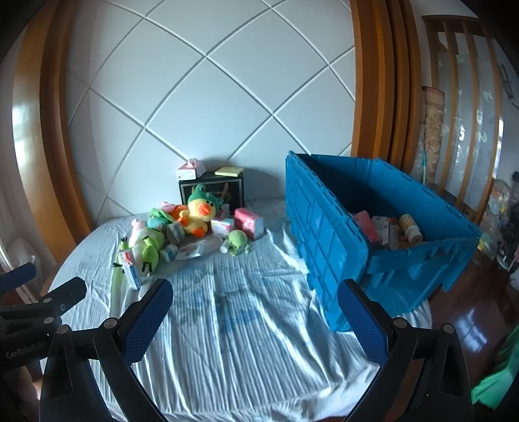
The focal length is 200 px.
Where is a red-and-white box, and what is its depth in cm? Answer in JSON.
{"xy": [131, 271], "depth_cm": 49.9}
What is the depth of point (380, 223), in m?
0.596
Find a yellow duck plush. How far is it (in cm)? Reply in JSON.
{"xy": [199, 212], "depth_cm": 71.0}
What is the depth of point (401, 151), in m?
0.880
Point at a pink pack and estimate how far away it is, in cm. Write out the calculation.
Pixel: (248, 222)
Edge pixels: (234, 215), (263, 233)
Size in the image = sqrt((263 - 234)**2 + (233 - 215)**2) = 34 px
Physical size ~ 13.2 cm
Distance = focal length * physical size / size in the image = 200 * 13.2 / 34 = 77.6 cm
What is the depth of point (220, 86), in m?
0.720
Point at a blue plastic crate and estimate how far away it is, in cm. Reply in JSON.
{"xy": [327, 240], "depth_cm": 33.8}
